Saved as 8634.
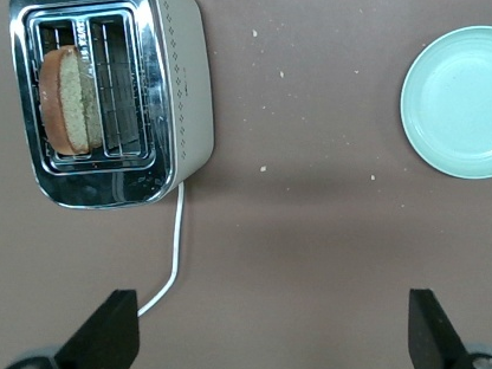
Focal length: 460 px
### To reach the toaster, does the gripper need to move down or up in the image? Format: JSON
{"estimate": "up"}

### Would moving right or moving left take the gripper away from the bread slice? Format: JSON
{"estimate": "right"}

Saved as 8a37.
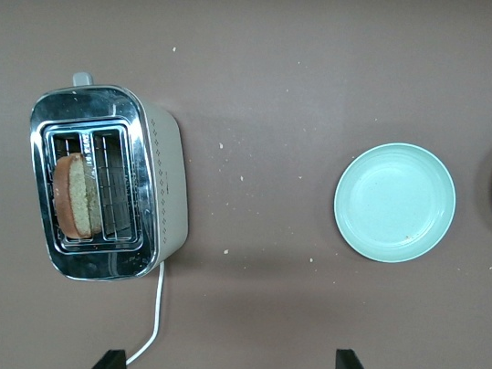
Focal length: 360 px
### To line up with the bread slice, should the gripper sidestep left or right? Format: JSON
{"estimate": "left"}

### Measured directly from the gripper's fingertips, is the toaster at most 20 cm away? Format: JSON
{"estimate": false}

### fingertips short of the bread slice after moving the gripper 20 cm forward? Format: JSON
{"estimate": true}

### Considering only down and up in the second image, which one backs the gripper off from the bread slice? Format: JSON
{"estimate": "down"}

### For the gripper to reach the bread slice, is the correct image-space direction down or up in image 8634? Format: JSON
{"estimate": "up"}

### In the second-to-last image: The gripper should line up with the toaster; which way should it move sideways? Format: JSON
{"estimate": "left"}

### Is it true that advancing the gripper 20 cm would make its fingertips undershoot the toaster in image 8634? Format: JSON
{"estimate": true}

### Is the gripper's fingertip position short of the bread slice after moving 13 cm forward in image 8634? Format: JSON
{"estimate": true}

